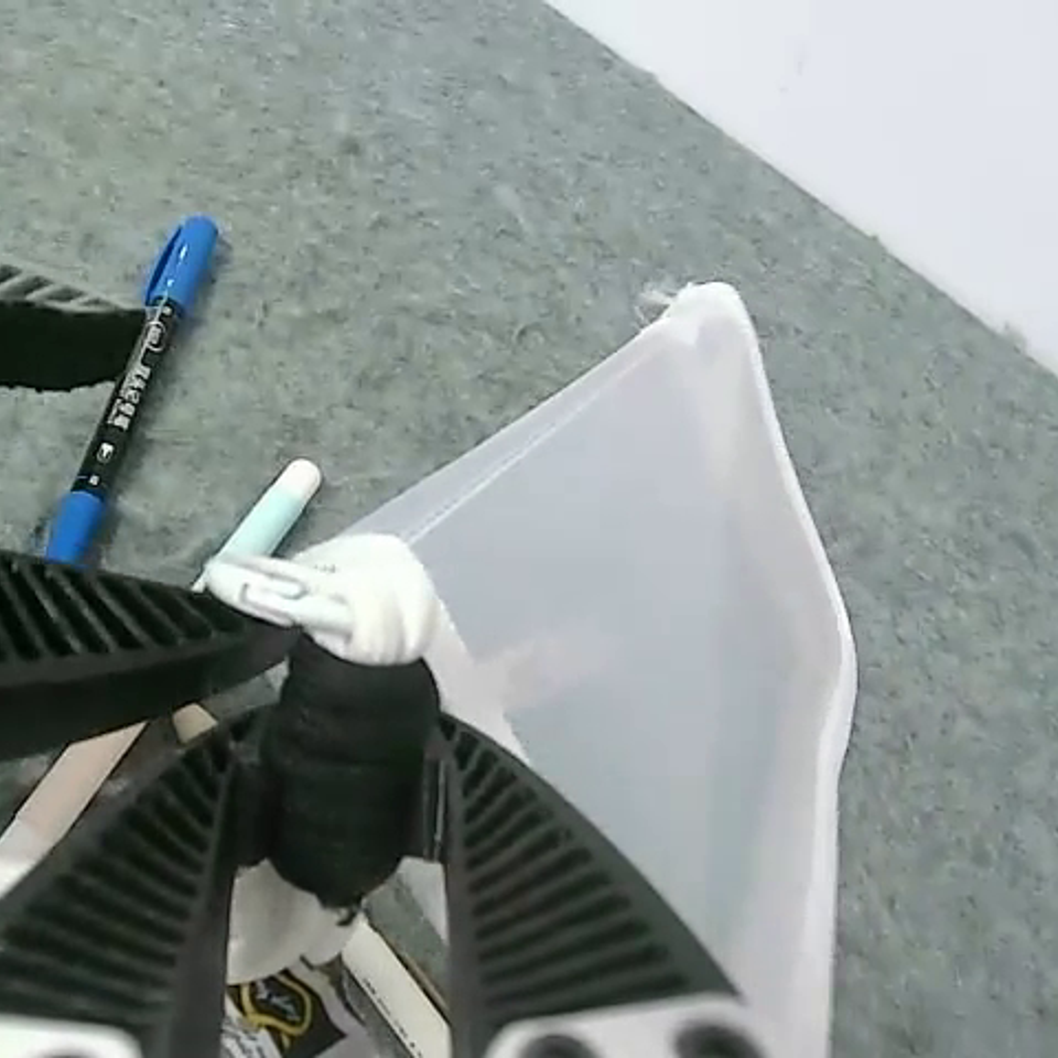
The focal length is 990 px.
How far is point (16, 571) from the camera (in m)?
0.129
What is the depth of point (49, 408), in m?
0.287
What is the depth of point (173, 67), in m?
0.358
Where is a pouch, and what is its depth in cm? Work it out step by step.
Position in the image: (655, 596)
Endpoints: (541, 406), (833, 948)
Apparent span = √((833 − 541)² + (948 − 406)²) = 616 px
Physical span ≈ 17.7 cm
Distance from the camera = focal length × physical span / apparent span = 990 × 17.7 / 616 = 28.4 cm
